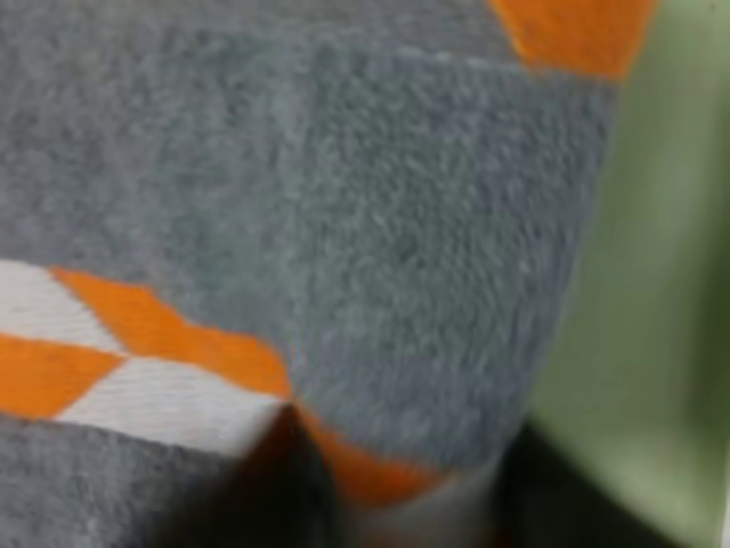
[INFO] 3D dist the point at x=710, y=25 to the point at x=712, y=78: 0.5 inches
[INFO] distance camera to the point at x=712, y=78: 6.5 inches
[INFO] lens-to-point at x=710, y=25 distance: 6.3 inches
